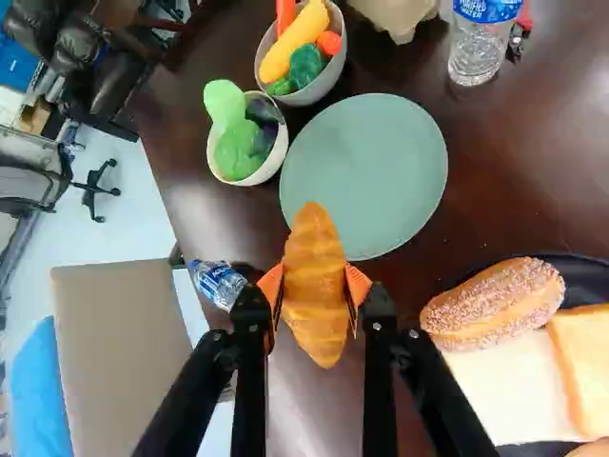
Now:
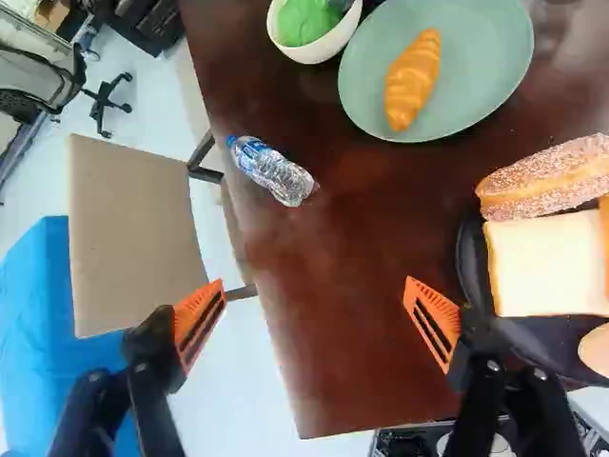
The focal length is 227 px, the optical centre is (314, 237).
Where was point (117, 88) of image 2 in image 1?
[104, 175]
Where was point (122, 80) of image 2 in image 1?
[108, 167]
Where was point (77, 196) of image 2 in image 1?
[61, 338]
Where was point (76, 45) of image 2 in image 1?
[60, 145]
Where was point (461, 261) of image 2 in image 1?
hidden
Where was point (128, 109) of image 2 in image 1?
[118, 193]
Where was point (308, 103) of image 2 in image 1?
[259, 219]
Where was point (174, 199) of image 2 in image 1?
[158, 306]
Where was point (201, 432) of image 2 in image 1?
out of view
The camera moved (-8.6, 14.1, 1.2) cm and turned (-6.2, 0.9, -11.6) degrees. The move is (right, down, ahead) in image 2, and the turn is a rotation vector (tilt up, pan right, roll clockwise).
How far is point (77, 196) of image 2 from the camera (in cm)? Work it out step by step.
In image 1: (61, 338)
Lens distortion: too large to triangulate
Depth: about 47.4 cm
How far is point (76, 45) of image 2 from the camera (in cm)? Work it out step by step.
In image 1: (60, 145)
Lens distortion: too large to triangulate
Depth: about 185.4 cm
